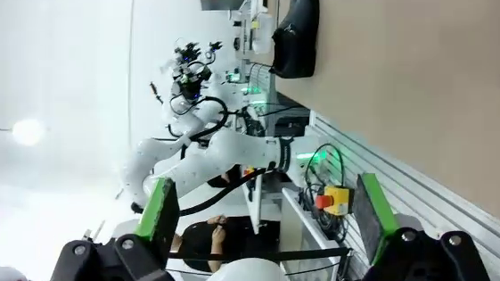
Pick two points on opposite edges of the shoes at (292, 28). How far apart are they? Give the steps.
Physical size: about 10.3 cm
Opposite edges: (278, 27), (317, 30)
Size in the image = sqrt((317 - 278)^2 + (30 - 27)^2) = 39 px
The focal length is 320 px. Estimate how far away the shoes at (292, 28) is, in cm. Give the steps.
Distance from the camera = focal length * physical size / size in the image = 320 * 10.3 / 39 = 84.5 cm
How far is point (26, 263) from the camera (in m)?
2.404
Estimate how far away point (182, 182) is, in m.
1.025
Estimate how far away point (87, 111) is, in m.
4.790
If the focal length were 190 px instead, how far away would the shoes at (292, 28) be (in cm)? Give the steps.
Distance from the camera = focal length * physical size / size in the image = 190 * 10.3 / 39 = 50.2 cm
